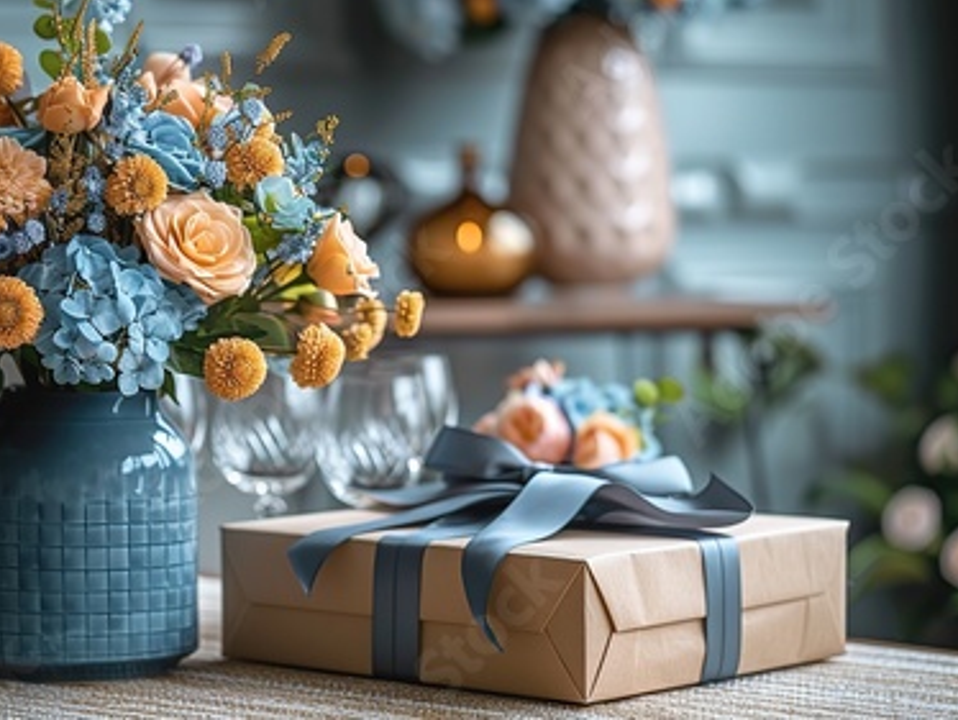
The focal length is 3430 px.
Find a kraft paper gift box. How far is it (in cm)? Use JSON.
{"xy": [541, 608], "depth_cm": 197.4}
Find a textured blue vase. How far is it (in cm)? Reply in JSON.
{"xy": [70, 539], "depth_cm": 203.5}
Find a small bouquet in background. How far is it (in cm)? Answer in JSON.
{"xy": [577, 418], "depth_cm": 230.6}
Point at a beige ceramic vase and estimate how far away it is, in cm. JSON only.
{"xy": [592, 157], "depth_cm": 390.2}
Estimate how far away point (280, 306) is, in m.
2.073
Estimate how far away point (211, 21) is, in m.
3.993
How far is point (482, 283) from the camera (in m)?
3.780
